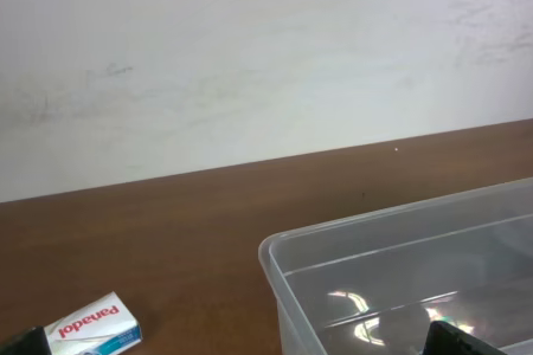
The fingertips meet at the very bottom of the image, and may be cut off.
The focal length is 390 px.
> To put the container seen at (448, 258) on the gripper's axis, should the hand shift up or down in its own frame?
Down.
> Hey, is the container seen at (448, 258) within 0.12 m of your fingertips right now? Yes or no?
No.
